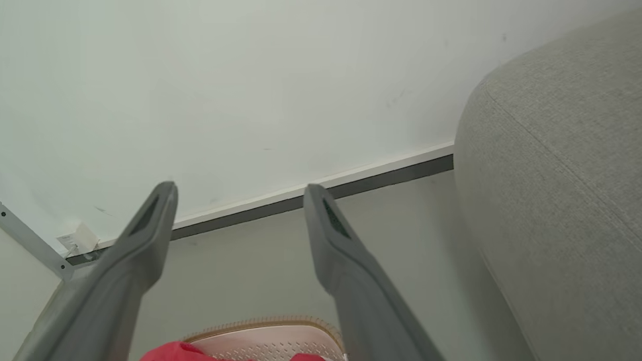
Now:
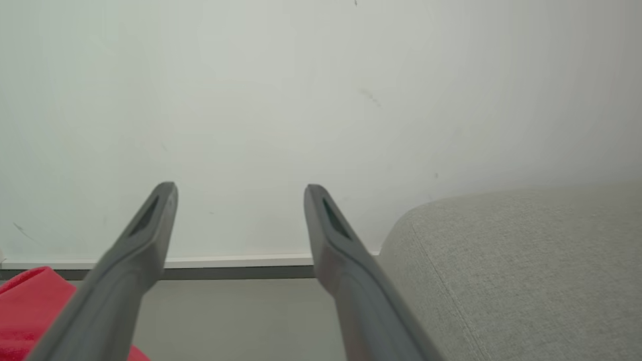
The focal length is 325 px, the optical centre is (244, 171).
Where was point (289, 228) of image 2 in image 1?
[349, 142]
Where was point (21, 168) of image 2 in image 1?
[82, 156]
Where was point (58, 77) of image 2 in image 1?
[82, 59]
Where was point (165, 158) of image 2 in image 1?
[206, 107]
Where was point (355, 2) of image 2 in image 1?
out of view
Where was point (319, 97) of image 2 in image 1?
out of view
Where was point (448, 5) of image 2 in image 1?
out of view
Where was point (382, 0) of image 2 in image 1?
out of view
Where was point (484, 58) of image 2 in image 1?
out of view
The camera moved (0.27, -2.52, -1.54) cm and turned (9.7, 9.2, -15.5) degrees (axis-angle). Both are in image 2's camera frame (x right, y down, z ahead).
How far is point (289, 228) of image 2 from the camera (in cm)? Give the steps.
Match in image 1: (349, 142)
Lens distortion: small
Without the rotation = (349, 142) rotated by (-9.7, -9.2, 15.5) degrees = (291, 218)
Parallax in y = 218 − 228 = -10 px
Pixels from centre = 218 − 171 = 47 px
Depth = (focal length × move down − pixels from centre × move ahead) / parallax = (325 × (-2.52) − 47 × (-1.54)) / (-10) = (-819 − (-72.38)) / (-10) = -746.62 / (-10) = 74.7 cm
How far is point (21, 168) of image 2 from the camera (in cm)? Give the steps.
Match in image 1: (82, 156)
Lens distortion: small
Without the rotation = (82, 156) rotated by (-9.7, -9.2, 15.5) degrees = (16, 157)
Parallax in y = 157 − 168 = -11 px
Pixels from centre = 157 − 171 = -14 px
Depth = (focal length × move down − pixels from centre × move ahead) / parallax = (325 × (-2.52) − (-14) × (-1.54)) / (-11) = (-819 − 21.56) / (-11) = -840.56 / (-11) = 76.4 cm
